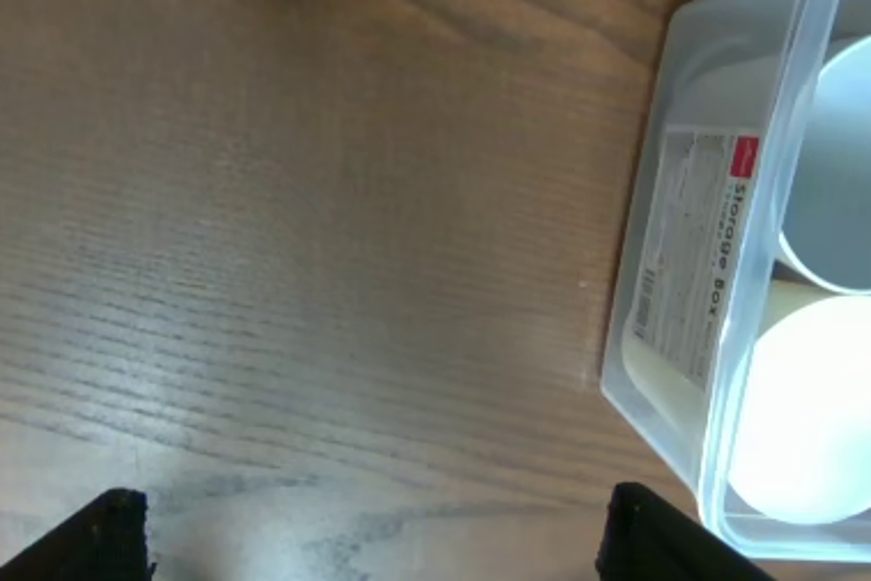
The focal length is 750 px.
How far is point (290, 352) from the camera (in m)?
0.294
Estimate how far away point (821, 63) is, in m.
0.198
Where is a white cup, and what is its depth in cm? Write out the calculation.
Pixel: (846, 377)
Edge pixels: (815, 523), (864, 297)
Size in pixels = √((864 − 815)² + (523 − 297)²) = 231 px
Real size ≈ 7.3 cm
Distance = focal length × real size ÷ size in pixels = 750 × 7.3 ÷ 231 = 23.7 cm
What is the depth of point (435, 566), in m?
0.322
